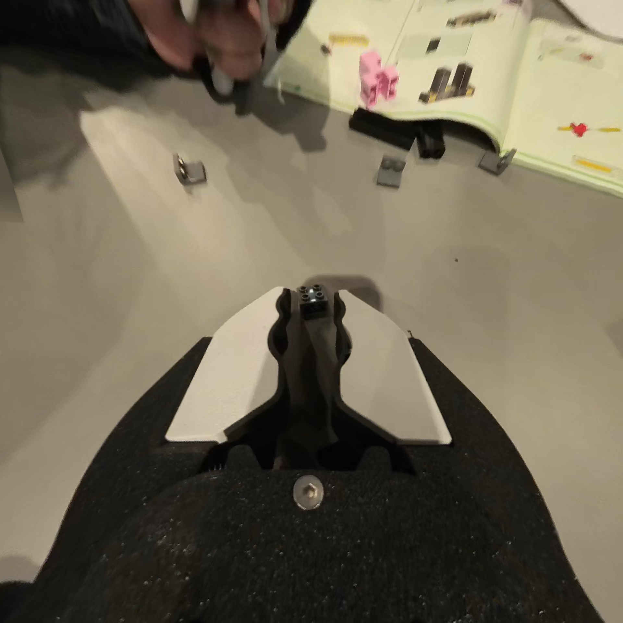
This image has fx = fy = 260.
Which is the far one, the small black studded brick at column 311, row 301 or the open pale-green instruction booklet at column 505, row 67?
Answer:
the open pale-green instruction booklet
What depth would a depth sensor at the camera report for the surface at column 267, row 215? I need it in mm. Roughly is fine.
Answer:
~172 mm
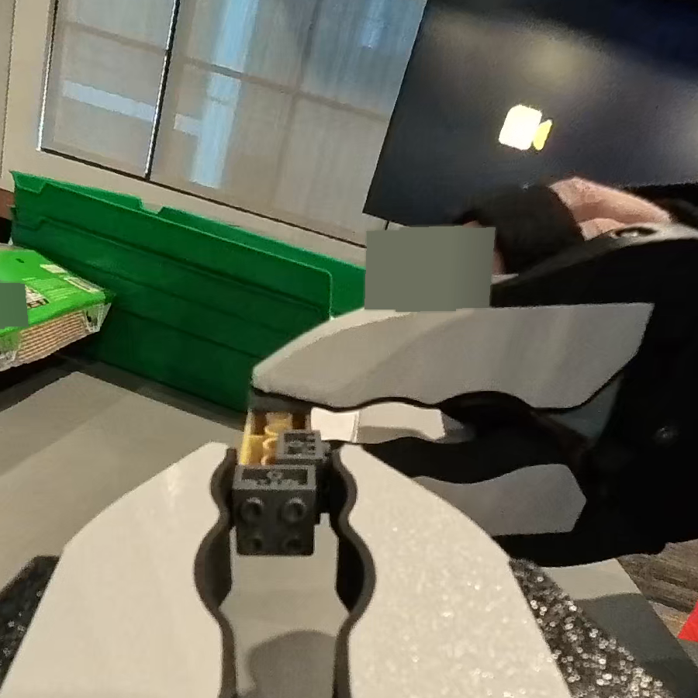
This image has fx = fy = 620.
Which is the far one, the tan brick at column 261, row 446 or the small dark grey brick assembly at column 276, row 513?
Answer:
the tan brick
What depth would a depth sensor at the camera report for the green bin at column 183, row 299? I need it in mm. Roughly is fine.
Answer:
~510 mm
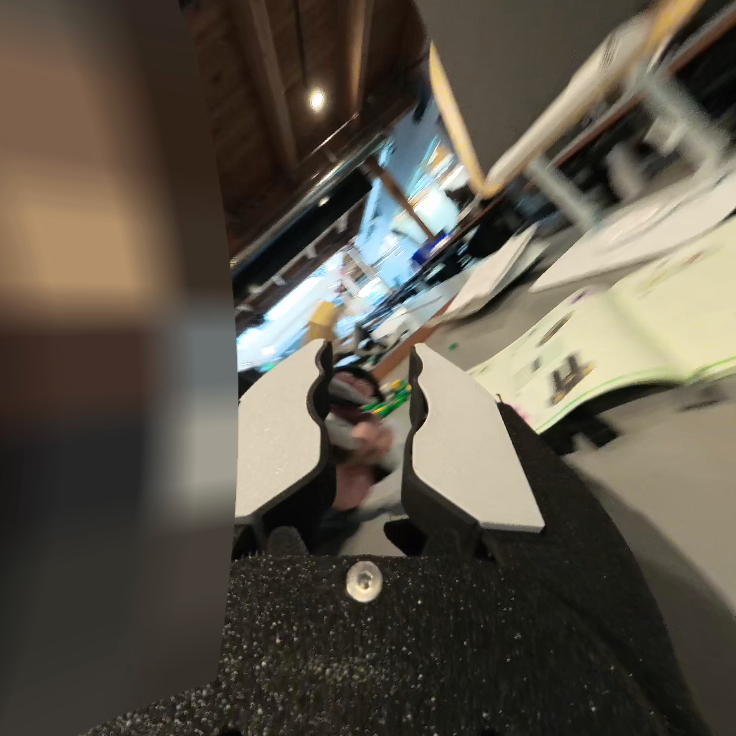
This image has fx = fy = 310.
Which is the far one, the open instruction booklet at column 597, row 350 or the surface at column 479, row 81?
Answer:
the surface at column 479, row 81
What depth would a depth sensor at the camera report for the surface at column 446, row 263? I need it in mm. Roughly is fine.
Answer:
~4278 mm
